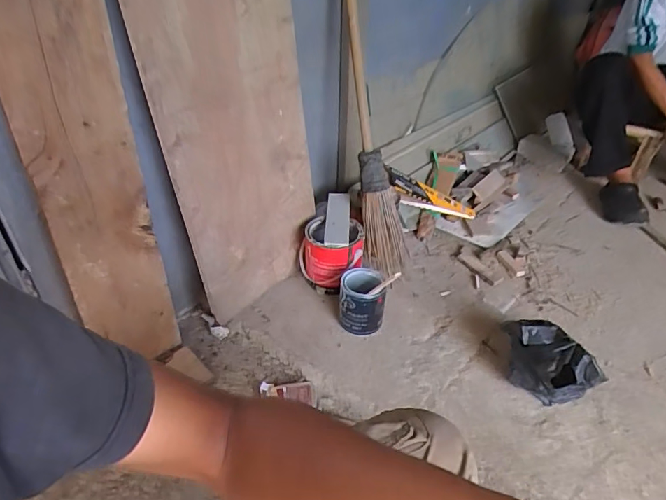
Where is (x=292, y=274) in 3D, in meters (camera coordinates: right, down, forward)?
(-0.112, 0.066, 1.233)

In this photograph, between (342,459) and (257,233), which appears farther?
(257,233)

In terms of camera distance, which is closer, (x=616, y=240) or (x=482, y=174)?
(x=616, y=240)

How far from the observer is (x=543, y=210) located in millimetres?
1559

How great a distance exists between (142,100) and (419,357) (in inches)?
30.56

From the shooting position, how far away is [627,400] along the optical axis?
944 mm

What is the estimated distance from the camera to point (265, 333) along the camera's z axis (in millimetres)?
1072

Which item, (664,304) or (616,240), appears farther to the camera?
(616,240)

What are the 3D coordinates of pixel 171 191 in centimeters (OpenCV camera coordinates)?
(-33.7, -12.1, 93.9)

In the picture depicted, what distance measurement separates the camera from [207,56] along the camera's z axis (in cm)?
86.2

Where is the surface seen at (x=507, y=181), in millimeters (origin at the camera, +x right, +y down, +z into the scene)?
(632, -247, 1635)

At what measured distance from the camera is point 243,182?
40.21 inches

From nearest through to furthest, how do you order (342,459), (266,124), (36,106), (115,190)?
(342,459), (36,106), (115,190), (266,124)

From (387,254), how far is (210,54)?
2.209ft

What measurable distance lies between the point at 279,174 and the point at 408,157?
22.87 inches

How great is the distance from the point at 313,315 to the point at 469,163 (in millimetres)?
895

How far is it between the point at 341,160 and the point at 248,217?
1.483 ft

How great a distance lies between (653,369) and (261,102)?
3.447 ft

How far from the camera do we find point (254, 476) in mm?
301

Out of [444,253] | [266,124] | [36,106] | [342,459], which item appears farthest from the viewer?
[444,253]

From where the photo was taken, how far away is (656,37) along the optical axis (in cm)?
148.1

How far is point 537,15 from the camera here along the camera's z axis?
90.55 inches

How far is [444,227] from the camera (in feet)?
4.73
